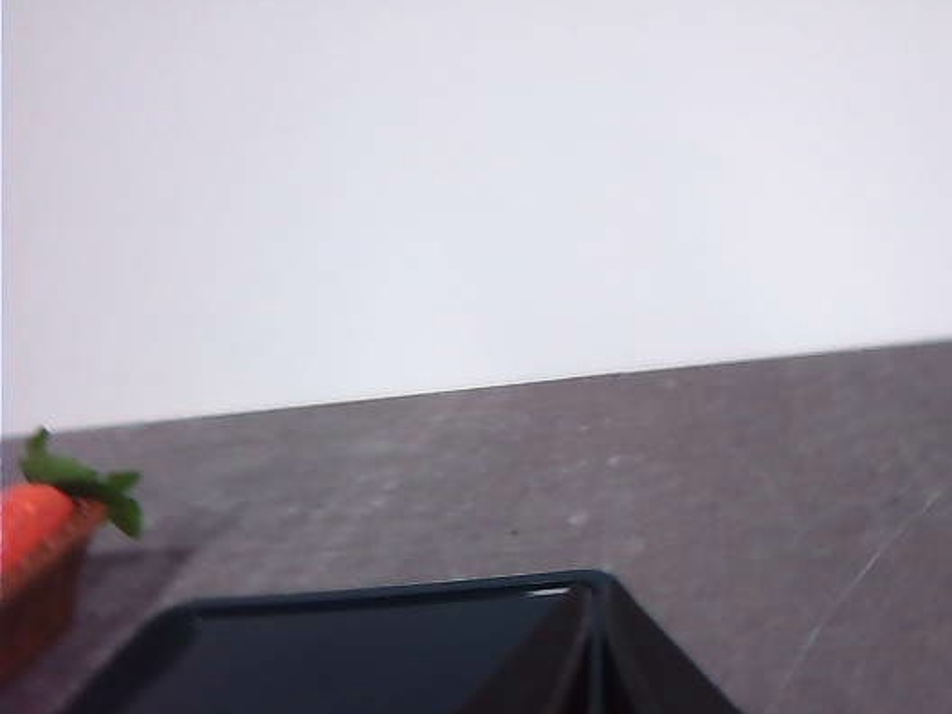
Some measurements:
From the fingertips, how far forward (along the gripper axis) is the brown wicker basket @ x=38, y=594? It's 262 millimeters.
How far do I shift left or right to line up with the brown wicker basket? Should be 291 millimeters to the left.
